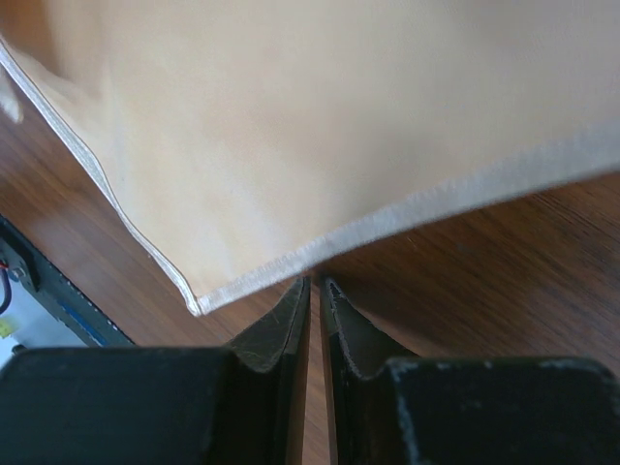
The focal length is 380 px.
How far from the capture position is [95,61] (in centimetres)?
15.7

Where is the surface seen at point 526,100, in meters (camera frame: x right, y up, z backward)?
(0.044, 0.029, -0.080)

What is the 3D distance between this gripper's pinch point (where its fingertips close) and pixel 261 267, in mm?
30

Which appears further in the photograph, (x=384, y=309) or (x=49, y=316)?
(x=49, y=316)

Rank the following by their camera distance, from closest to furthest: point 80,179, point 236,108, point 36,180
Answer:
point 236,108 < point 80,179 < point 36,180

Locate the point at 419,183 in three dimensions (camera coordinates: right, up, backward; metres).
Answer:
(0.028, 0.015, -0.104)

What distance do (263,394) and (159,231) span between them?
0.568 ft

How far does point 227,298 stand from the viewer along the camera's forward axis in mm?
200

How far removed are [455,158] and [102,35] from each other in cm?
14.2

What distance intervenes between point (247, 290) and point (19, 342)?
31.68 inches

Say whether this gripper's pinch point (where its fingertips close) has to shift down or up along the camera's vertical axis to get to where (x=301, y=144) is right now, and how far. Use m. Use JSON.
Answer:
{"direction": "up", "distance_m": 0.047}

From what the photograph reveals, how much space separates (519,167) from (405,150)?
0.028 metres

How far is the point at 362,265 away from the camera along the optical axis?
0.442 feet

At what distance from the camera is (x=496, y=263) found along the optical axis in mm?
107

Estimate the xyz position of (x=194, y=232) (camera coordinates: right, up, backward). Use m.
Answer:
(-0.060, 0.003, -0.184)

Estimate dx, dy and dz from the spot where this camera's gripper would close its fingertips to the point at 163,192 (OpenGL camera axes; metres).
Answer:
(-0.072, 0.040, -0.032)

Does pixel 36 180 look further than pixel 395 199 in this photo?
Yes

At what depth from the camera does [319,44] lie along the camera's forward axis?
0.099m

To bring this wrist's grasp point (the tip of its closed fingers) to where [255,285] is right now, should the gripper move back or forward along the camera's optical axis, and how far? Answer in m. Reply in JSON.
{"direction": "forward", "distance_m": 0.029}

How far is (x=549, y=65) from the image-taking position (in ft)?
0.244

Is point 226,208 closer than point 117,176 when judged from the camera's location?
Yes

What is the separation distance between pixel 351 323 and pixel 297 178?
54 mm

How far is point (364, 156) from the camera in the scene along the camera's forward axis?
109 millimetres

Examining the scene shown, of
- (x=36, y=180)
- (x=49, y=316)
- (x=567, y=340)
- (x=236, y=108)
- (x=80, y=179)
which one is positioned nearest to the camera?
(x=567, y=340)

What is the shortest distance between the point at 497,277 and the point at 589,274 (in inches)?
0.87

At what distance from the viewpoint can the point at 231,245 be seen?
0.567 feet

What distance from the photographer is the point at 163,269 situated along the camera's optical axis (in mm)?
230
